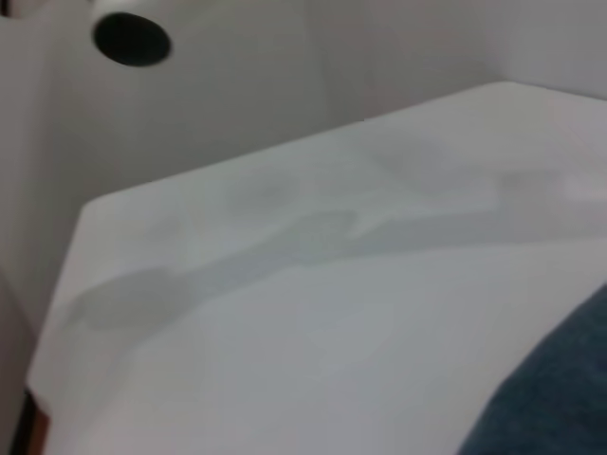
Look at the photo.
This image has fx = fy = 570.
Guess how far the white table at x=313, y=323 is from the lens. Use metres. About 0.352m.
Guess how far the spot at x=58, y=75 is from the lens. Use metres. About 1.086m.
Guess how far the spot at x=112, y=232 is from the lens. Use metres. About 0.582m.
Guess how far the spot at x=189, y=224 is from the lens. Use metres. About 0.555m.
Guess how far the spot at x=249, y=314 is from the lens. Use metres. About 0.378m.
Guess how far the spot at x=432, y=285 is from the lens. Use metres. About 0.358m.
